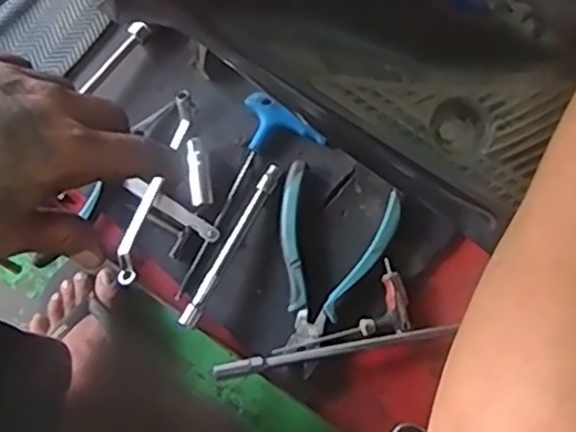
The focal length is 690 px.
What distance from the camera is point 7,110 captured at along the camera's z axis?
29.2 centimetres

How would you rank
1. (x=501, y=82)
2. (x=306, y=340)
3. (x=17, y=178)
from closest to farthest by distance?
(x=17, y=178) < (x=501, y=82) < (x=306, y=340)

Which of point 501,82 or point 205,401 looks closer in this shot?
point 501,82

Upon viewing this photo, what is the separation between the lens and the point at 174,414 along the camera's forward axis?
2.531 ft

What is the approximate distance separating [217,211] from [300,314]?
126mm

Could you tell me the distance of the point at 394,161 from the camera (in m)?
0.354

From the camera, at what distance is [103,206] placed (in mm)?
649

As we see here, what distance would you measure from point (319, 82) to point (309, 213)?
329 millimetres

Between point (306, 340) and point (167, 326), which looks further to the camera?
point (167, 326)

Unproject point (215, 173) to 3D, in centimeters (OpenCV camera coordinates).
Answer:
(-7.0, -4.1, 67.0)

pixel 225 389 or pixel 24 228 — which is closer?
pixel 24 228

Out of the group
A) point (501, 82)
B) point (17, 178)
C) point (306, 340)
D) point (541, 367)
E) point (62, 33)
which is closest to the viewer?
point (541, 367)

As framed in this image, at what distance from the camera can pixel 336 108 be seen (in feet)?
1.106

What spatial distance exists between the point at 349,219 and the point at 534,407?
401 mm

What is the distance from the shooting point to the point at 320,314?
610mm

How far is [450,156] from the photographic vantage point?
34.5 cm

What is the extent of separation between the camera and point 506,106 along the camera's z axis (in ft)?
1.138

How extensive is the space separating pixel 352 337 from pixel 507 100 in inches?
12.23

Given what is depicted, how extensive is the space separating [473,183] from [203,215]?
0.349m

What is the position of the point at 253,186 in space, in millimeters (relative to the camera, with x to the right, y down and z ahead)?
(-33, -28, 654)

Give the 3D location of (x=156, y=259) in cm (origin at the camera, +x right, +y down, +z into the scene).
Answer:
(-12.2, 4.1, 65.0)

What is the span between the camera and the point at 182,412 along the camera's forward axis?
772 mm

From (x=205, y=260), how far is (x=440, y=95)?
0.335m
